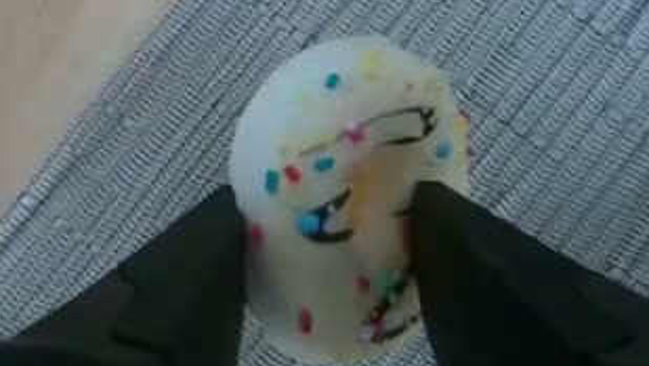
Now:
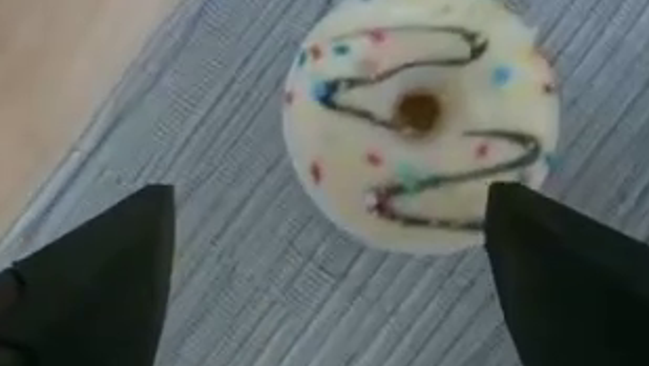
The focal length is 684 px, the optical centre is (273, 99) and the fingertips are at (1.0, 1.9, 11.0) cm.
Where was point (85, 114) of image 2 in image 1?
[37, 157]
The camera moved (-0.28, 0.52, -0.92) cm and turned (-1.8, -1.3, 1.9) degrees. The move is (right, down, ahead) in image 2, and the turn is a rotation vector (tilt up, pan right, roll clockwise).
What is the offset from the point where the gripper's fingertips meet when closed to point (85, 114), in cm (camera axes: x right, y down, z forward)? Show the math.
Match in image 1: (37, 157)
Lens distortion: small
Without the rotation = (37, 157) rotated by (1.8, 1.3, -1.9) degrees = (56, 143)
Shift in x = 56 − 85 = -29 px
Pixels from centre = 56 − 273 = -217 px
Depth = (focal length × move right − pixels from centre × move ahead) ÷ shift = (684 × (-0.28) − (-217) × (-0.92)) ÷ (-29) = (-191.52 − 199.64) ÷ (-29) = -391.16 ÷ (-29) = 13.5 cm
Right of the camera = (x − centre x) × depth ÷ focal length = (85 − 273) × 13.5 ÷ 684 = -3.7 cm
Down from the camera = (y − centre y) × depth ÷ focal length = (114 − 99) × 13.5 ÷ 684 = 0.3 cm
Offset = (right, down, depth) − fingertips = (-3.7, 0.3, 13.5) − (1.0, 1.9, 11.0) = (-4.7, -1.6, 2.5) cm
Between the fingers? no
